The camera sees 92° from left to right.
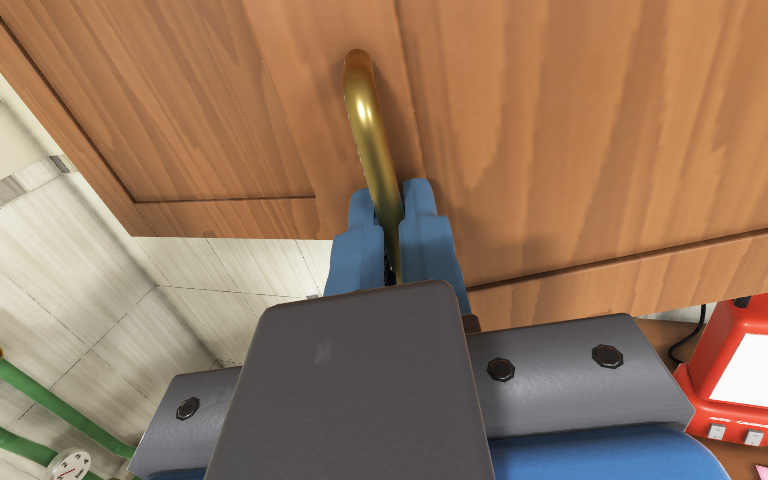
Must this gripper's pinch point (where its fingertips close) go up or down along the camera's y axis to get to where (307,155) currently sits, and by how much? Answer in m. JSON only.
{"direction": "up", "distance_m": 0.023}

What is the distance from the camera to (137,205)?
424 mm

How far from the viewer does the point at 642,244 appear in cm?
19.9

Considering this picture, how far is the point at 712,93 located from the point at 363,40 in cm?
14.4

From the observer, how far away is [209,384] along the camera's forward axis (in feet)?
0.253

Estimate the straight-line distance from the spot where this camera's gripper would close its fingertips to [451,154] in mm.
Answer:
35

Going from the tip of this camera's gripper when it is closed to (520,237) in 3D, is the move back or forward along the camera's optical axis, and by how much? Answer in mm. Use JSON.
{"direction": "forward", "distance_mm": 34}

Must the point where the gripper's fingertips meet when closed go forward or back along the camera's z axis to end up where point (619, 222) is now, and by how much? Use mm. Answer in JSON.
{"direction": "forward", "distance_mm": 32}

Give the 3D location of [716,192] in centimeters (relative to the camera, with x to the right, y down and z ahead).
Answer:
(16.3, -2.3, 18.2)

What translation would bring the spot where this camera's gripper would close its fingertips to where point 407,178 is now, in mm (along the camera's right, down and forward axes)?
(5, -15, 5)

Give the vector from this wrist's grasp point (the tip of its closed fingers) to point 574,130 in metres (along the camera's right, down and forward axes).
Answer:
(0.076, -0.035, 0.001)

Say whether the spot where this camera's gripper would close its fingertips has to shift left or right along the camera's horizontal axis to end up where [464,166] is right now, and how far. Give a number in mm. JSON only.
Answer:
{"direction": "right", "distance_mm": 31}

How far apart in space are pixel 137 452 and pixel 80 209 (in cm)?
124.7

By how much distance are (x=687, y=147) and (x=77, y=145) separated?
51.0cm

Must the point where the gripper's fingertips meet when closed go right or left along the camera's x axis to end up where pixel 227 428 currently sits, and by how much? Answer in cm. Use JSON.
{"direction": "left", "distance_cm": 2.4}

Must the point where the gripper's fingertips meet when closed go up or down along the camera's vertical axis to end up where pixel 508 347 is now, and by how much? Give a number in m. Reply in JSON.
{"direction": "down", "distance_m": 0.032}

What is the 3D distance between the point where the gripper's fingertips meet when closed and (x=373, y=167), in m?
0.043

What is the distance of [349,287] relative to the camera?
0.105 metres

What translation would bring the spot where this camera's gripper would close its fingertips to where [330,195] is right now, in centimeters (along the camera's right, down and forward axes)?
(-2.9, -0.8, 0.8)

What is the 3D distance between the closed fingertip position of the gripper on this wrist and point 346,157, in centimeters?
3.0
